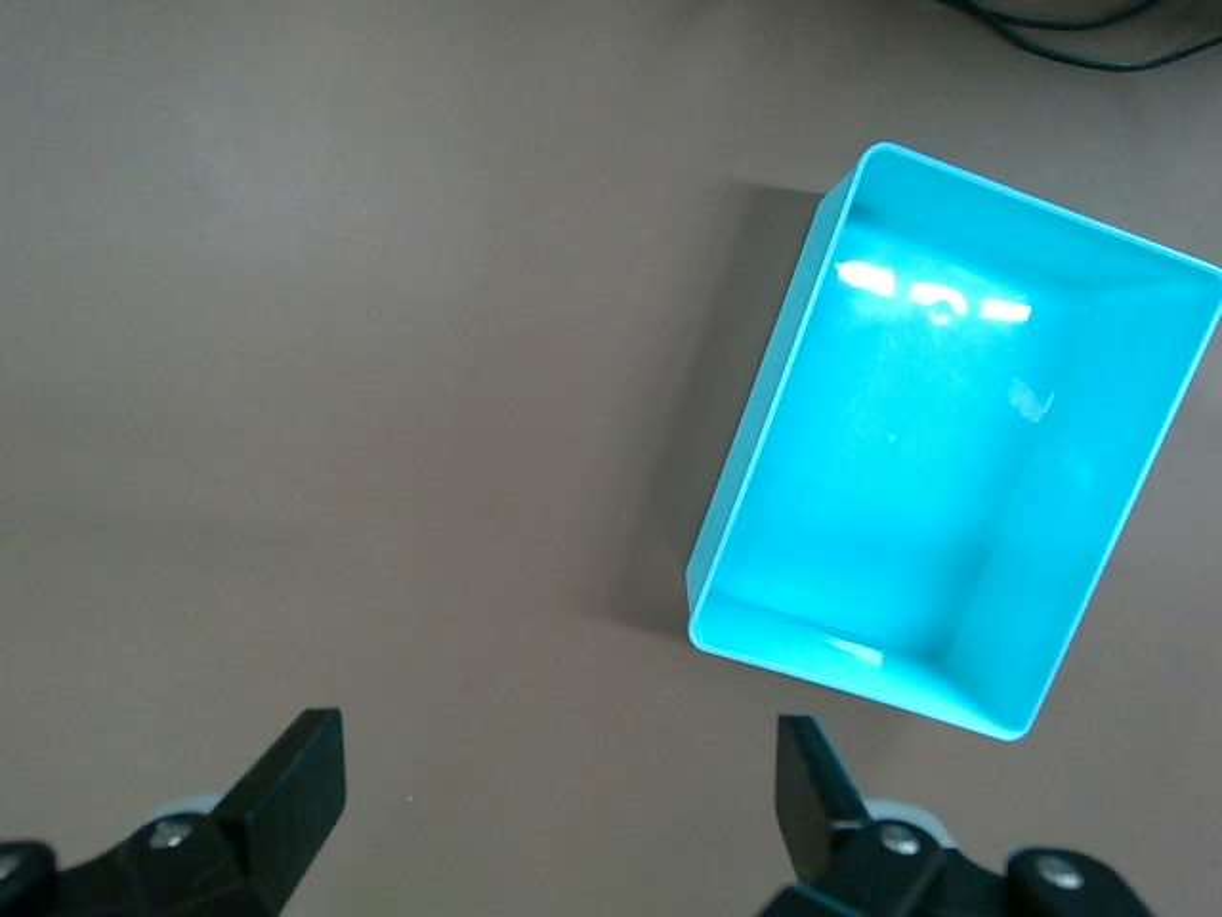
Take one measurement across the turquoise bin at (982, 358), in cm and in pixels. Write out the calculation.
Real size: about 31.8 cm
Edges: (853, 692), (1042, 200)
Size in the image = sqrt((1042 - 853)^2 + (692 - 200)^2) = 527 px
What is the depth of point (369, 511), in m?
0.541
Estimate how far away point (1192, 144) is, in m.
0.518
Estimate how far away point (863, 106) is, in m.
0.506
